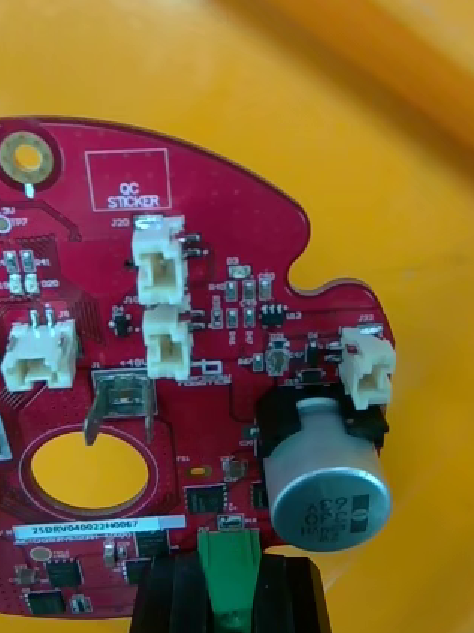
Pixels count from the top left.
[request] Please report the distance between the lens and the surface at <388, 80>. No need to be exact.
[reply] 19 centimetres
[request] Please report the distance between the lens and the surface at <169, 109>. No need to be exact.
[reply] 20 centimetres
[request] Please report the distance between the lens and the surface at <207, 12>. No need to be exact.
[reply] 19 centimetres
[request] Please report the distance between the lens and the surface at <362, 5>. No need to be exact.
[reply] 14 centimetres
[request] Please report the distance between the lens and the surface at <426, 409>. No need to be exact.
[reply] 25 centimetres
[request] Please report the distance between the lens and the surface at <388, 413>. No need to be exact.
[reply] 25 centimetres
